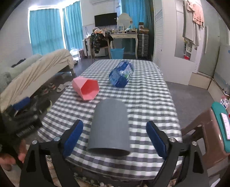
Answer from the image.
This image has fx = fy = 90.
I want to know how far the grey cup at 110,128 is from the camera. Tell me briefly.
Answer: The camera sees the grey cup at 110,128 at a depth of 123 mm.
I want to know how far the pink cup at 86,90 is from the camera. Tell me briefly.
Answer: The camera sees the pink cup at 86,90 at a depth of 297 mm.
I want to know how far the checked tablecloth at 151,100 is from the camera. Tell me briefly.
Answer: The camera sees the checked tablecloth at 151,100 at a depth of 247 mm.
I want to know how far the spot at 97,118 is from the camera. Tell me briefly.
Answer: The camera sees the spot at 97,118 at a depth of 143 mm.
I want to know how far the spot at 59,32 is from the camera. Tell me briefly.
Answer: The camera sees the spot at 59,32 at a depth of 2273 mm.
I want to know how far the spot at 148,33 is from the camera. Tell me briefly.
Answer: The camera sees the spot at 148,33 at a depth of 1786 mm.
